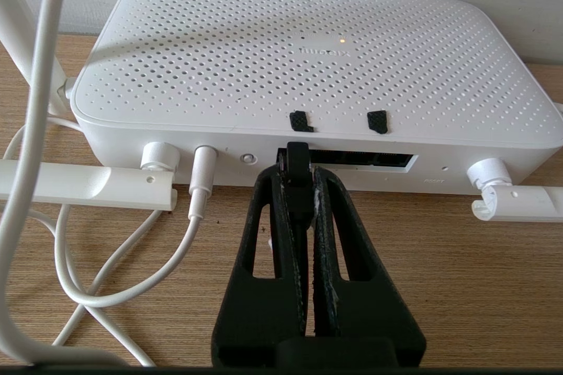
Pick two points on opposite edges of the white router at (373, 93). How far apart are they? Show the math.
True size: about 19.8 cm
Opposite edges: (78, 82), (551, 100)
Apparent size = sqrt((551 - 78)^2 + (100 - 82)^2) = 473 px
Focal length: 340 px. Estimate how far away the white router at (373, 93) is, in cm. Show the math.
Depth = focal length * true size / apparent size = 340 * 19.8 / 473 = 14.2 cm
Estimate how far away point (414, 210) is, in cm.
14.7
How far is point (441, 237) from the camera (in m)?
0.140
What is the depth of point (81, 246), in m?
0.129
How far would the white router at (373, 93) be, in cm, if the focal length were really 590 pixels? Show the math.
Depth = focal length * true size / apparent size = 590 * 19.8 / 473 = 24.7 cm
